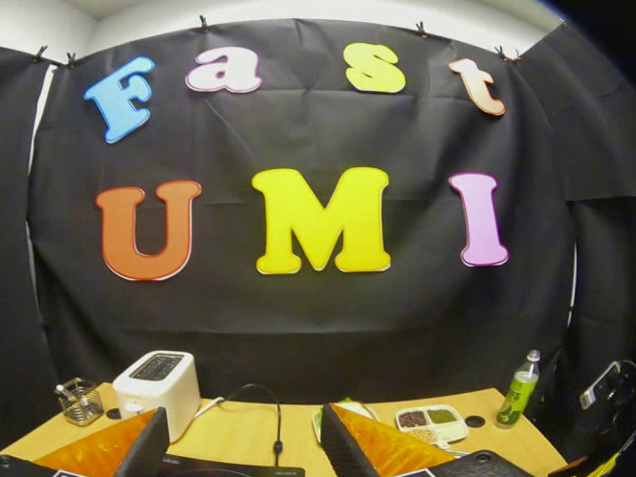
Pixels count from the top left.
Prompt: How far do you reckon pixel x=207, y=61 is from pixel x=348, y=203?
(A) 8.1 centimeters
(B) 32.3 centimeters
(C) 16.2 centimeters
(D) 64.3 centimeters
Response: D

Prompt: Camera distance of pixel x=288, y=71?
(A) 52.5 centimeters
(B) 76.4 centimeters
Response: B

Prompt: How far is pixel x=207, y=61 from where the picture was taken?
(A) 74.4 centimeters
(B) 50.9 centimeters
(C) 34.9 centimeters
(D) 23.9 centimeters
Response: A

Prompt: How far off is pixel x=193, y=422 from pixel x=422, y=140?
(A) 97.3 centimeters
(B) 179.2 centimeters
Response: A

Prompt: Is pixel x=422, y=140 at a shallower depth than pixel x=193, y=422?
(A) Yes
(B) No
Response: B

